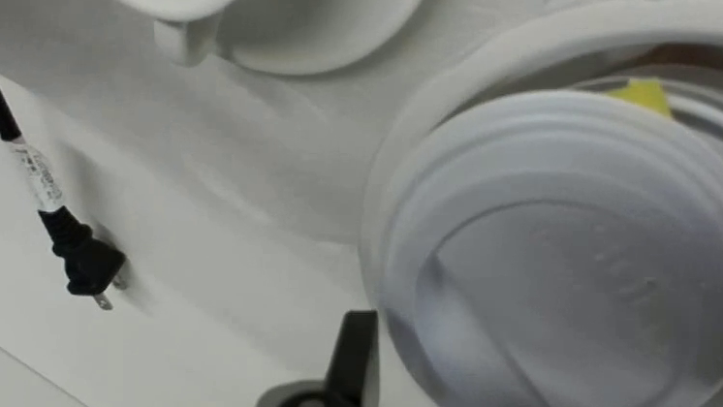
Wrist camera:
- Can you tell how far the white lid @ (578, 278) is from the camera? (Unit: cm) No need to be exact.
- About 15 cm from the camera.
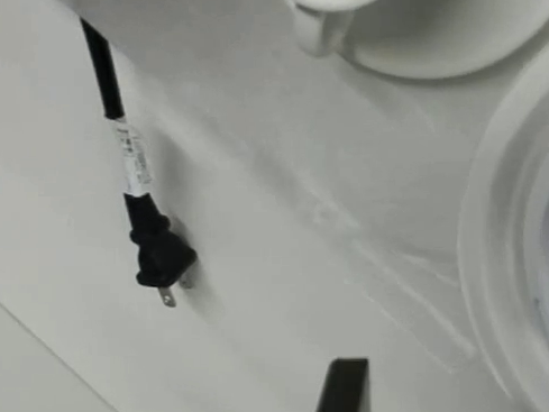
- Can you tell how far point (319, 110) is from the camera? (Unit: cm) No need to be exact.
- About 29 cm from the camera.
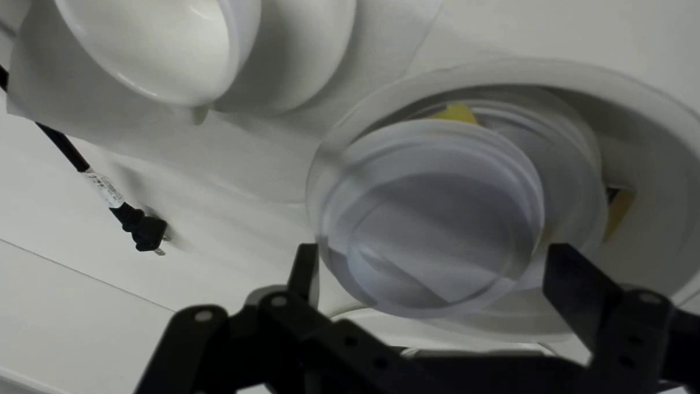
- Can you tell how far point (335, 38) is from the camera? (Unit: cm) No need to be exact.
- About 17 cm from the camera.
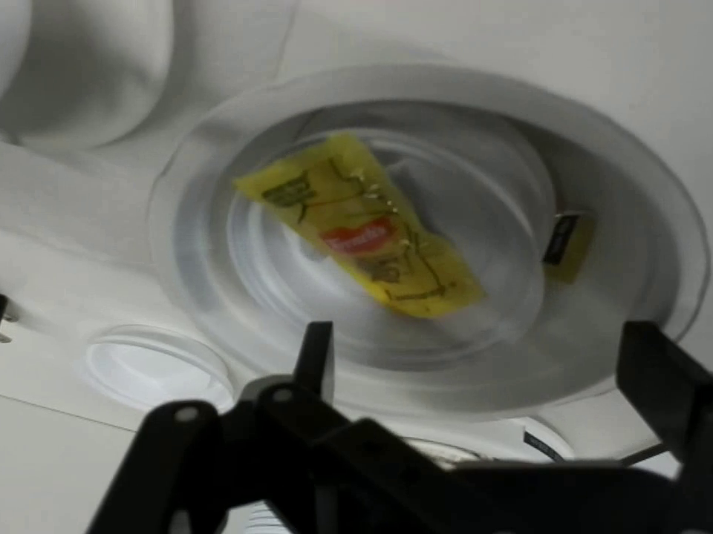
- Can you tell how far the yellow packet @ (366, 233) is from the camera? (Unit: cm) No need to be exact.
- About 16 cm from the camera.
